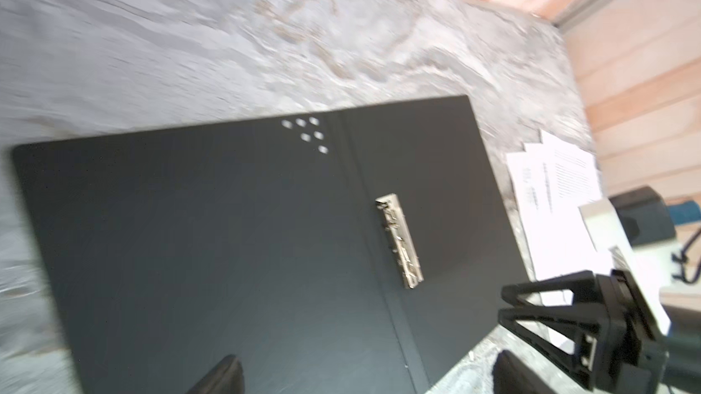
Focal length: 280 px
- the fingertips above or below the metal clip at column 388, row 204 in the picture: below
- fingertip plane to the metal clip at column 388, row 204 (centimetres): 22.6
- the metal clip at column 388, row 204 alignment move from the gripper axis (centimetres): right by 2.7 and down by 5.4
